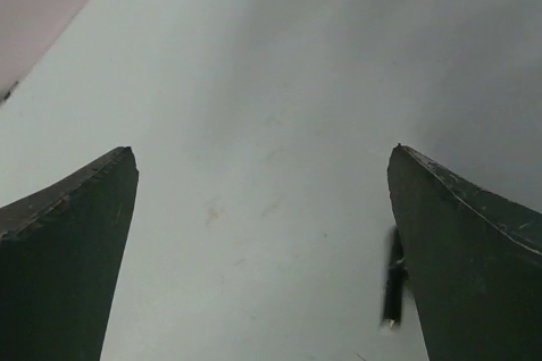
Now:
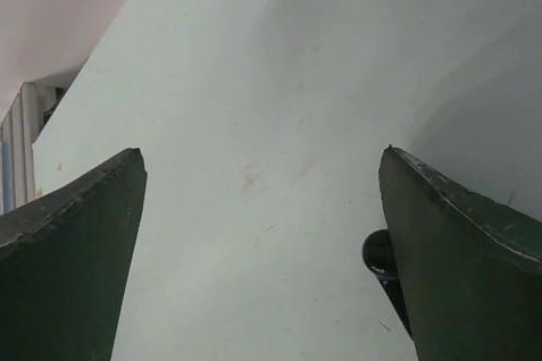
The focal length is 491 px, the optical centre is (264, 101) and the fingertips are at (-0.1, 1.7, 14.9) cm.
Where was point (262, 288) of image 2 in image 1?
[228, 326]
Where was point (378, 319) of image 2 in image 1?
[356, 352]
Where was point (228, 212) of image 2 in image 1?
[189, 248]
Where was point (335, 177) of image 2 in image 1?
[308, 211]
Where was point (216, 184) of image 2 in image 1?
[175, 219]
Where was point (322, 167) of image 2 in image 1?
[293, 200]
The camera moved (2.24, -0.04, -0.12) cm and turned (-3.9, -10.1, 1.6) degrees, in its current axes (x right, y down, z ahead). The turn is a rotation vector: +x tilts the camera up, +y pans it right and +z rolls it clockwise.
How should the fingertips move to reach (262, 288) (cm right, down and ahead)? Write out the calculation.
Same point in image 1: (228, 326)
Lens distortion: small
Without the rotation = (228, 326) rotated by (3.9, 10.1, -1.6) degrees = (320, 287)
Shift in x = 320 - 262 = 58 px
Pixels from centre = 320 - 264 = 56 px
Depth = (focal length · move right - pixels from centre · move ahead) / shift = (491 · 2.24 - 56 · (-0.12)) / 58 = (1099.84 - (-6.72)) / 58 = 1106.56 / 58 = 19.1 cm
Right of the camera = (x - centre x) · depth / focal length = (262 - 264) · 19.1 / 491 = -0.1 cm
Down from the camera = (y - centre y) · depth / focal length = (288 - 101) · 19.1 / 491 = 7.3 cm
Offset = (right, down, depth) - fingertips = (-0.1, 7.3, 19.1) - (-0.1, 1.7, 14.9) = (0.0, 5.6, 4.2) cm
Between the fingers? no
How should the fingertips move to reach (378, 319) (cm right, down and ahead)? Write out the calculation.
Same point in image 1: (356, 352)
Lens distortion: small
Without the rotation = (356, 352) rotated by (3.9, 10.1, -1.6) degrees = (452, 319)
Shift in x = 452 - 378 = 74 px
Pixels from centre = 452 - 264 = 188 px
Depth = (focal length · move right - pixels from centre · move ahead) / shift = (491 · 2.24 - 188 · (-0.12)) / 74 = (1099.84 - (-22.56)) / 74 = 1122.4 / 74 = 15.2 cm
Right of the camera = (x - centre x) · depth / focal length = (378 - 264) · 15.2 / 491 = 3.5 cm
Down from the camera = (y - centre y) · depth / focal length = (319 - 101) · 15.2 / 491 = 6.7 cm
Offset = (right, down, depth) - fingertips = (3.5, 6.7, 15.2) - (-0.1, 1.7, 14.9) = (3.6, 5.0, 0.3) cm
Between the fingers? no
